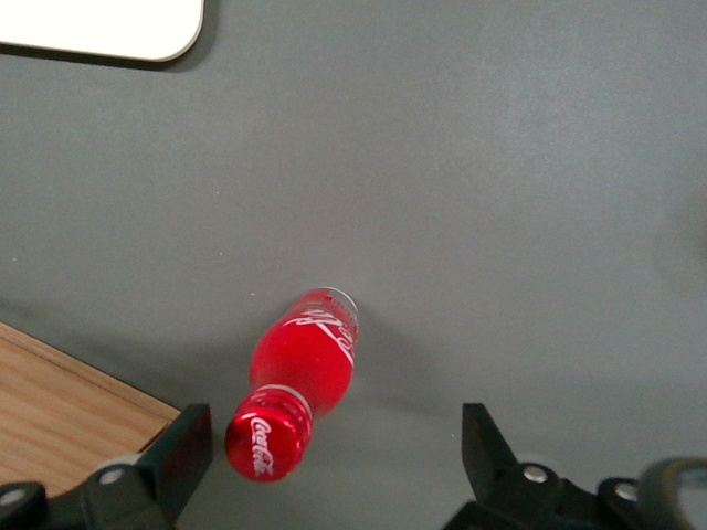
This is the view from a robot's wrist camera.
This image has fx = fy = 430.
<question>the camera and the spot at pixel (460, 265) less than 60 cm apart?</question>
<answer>Yes</answer>
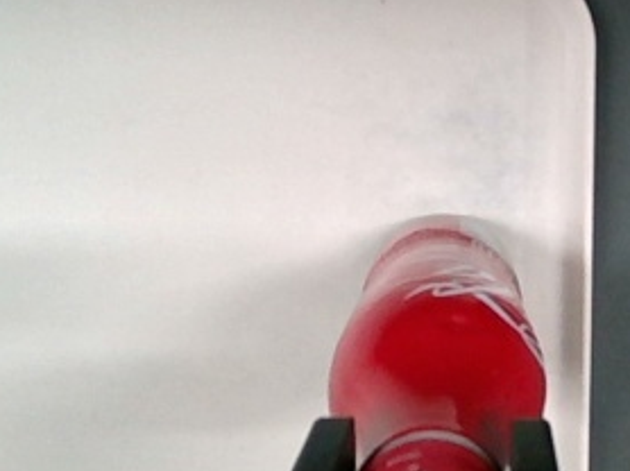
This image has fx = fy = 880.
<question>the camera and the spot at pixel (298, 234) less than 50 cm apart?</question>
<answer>Yes</answer>
